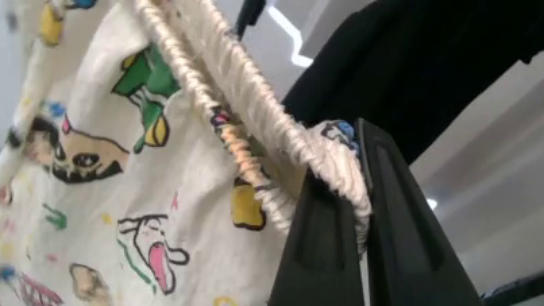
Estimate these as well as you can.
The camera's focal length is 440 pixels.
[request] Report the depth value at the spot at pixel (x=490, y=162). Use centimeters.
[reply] 106.8 cm
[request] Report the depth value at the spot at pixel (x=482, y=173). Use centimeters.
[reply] 109.4 cm
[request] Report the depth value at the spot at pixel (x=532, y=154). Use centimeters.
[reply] 97.0 cm
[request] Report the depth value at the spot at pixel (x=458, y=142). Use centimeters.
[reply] 113.1 cm
